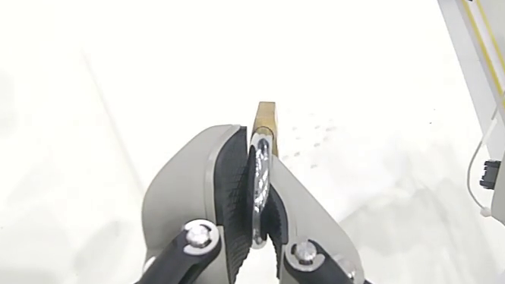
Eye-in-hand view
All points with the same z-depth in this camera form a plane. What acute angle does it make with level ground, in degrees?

39

